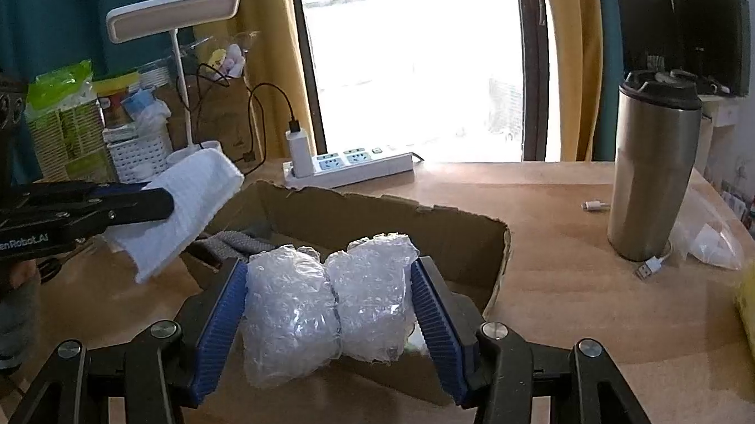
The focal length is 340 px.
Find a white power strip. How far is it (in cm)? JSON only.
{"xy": [359, 164], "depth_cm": 48.7}
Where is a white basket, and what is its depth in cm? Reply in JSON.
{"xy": [130, 154], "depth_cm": 49.0}
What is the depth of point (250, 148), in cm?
60.3
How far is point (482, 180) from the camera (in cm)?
43.3
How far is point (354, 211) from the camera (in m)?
0.308
